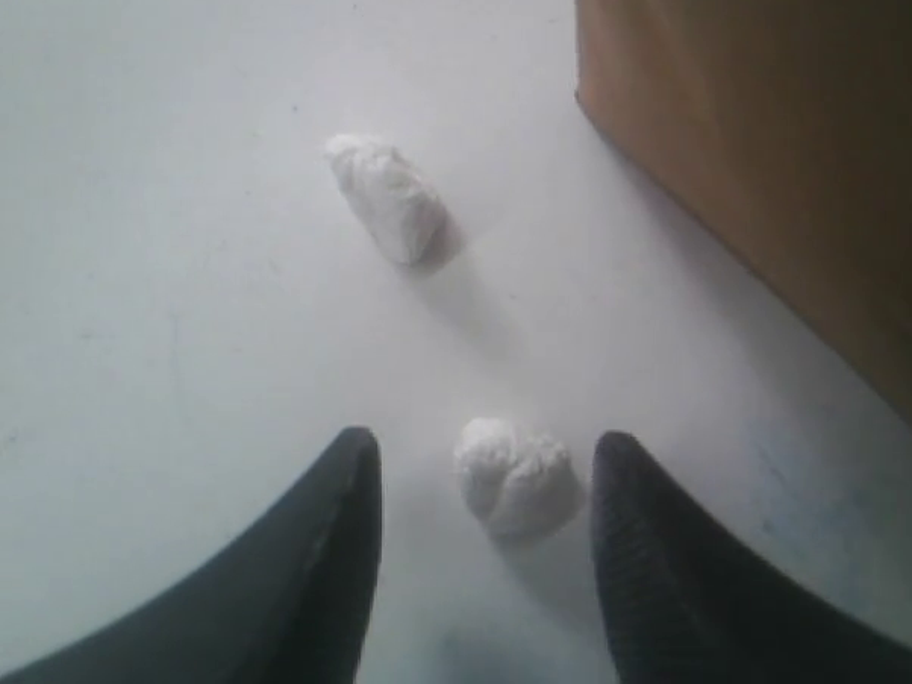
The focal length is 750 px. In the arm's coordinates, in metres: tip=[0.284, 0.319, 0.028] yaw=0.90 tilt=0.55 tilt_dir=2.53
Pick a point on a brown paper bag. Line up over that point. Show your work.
Brown paper bag: at (790, 91)
Spot straight below the gripper: (480, 483)
Error right in the picture ≈ 0.029 m
Error up in the picture ≈ 0.041 m
Picture right, in the arm's axes = (cos(yaw), sin(yaw)) = (cos(0.90), sin(0.90)) = (0.622, 0.783)
Picture up, in the arm's axes = (-sin(yaw), cos(yaw)) = (-0.783, 0.622)
Move = error right × picture right + error up × picture up = 0.029 × (0.622, 0.783) + 0.041 × (-0.783, 0.622) = (-0.014, 0.048) m
Goal = tip + move = (0.284, 0.319) + (-0.014, 0.048) = (0.270, 0.367) m
Distance to move = √((-0.014)² + 0.048²) = 0.050 m
Lined up before moving (within 0.02 m)? 0.050 ≥ 0.02, so no
